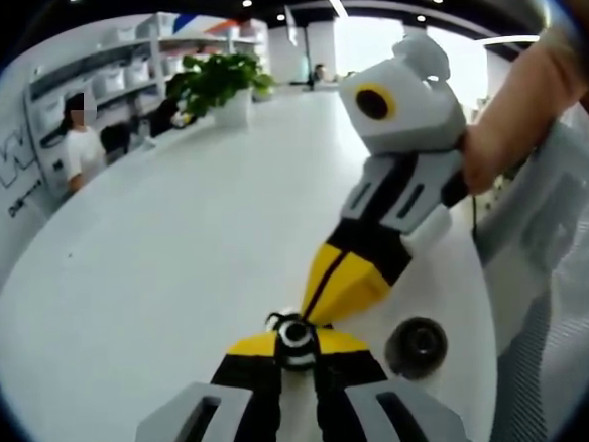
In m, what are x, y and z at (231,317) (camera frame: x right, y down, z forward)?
(-0.049, 0.075, 0.150)

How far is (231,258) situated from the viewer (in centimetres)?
20.0

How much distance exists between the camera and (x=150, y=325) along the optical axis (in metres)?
0.14

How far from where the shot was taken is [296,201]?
26.6 cm

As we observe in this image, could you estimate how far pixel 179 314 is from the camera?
0.15m

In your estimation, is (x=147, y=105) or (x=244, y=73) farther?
(x=147, y=105)

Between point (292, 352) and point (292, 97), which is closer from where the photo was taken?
point (292, 352)

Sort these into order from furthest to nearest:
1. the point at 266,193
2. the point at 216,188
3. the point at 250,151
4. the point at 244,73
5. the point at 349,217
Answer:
the point at 244,73 → the point at 250,151 → the point at 216,188 → the point at 266,193 → the point at 349,217

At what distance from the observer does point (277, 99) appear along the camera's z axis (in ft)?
4.14

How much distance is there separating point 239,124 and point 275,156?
393mm

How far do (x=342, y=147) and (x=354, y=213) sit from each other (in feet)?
1.02

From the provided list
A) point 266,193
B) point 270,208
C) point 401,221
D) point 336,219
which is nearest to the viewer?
point 401,221

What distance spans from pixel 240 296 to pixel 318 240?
0.09 meters

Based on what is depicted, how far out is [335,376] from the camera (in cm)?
6.0

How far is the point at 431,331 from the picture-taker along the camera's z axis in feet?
0.34

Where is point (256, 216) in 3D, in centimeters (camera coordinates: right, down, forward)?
(-4.4, -0.6, 25.0)

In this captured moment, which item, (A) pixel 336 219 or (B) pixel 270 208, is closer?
(A) pixel 336 219

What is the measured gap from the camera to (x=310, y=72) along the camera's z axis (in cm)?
165.9

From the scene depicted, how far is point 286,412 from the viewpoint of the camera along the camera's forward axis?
9.2 centimetres

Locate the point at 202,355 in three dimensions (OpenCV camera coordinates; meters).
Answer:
(-0.068, 0.098, 0.124)

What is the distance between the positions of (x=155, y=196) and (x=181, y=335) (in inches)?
11.51

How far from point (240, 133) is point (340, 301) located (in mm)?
592

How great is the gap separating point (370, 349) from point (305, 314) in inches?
2.20
